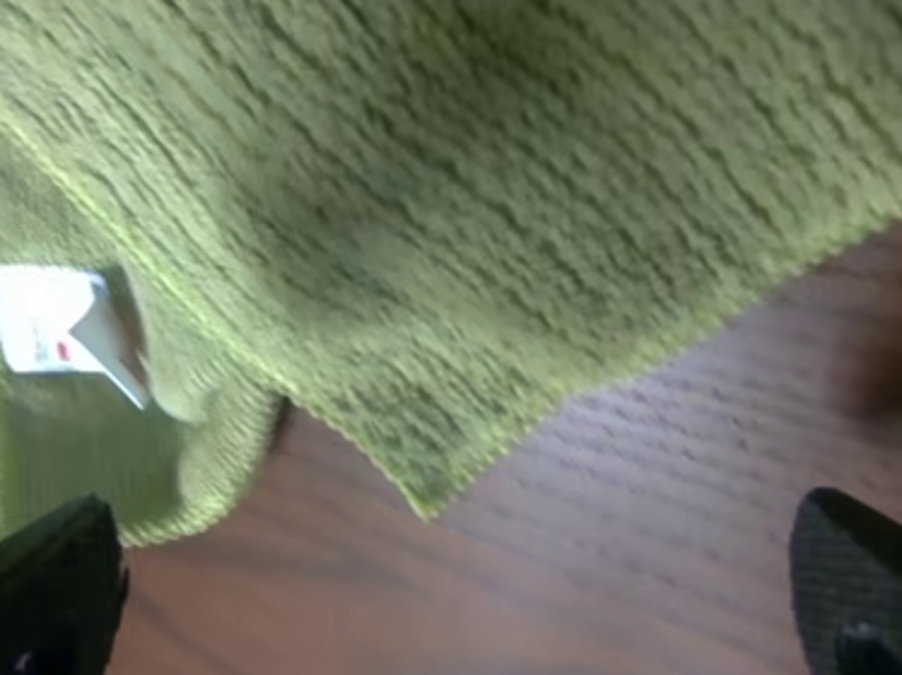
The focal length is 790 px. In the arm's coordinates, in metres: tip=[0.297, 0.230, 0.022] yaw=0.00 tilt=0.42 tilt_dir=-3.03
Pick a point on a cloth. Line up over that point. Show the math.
Cloth: at (452, 102)
Spot straight below the gripper: (532, 400)
Gap right in the picture ≈ -0.011 m
Gap up in the picture ≈ 0.048 m
Picture right, in the arm's axes = (cos(yaw), sin(yaw)) = (cos(0.00), sin(0.00)) = (1.000, 0.000)
Picture up, in the arm's axes = (-sin(yaw), cos(yaw)) = (0.000, 1.000)
Move = gap right × picture right + gap up × picture up = -0.011 × (1.000, 0.000) + 0.048 × (0.000, 1.000) = (-0.011, 0.048) m
Target = tip + move = (0.297, 0.230) + (-0.011, 0.048) = (0.286, 0.278) m
Length of the move = √((-0.011)² + 0.048²) = 0.049 m
Lined up to begin with (within 0.02 m)? 0.049 ≥ 0.02, so no
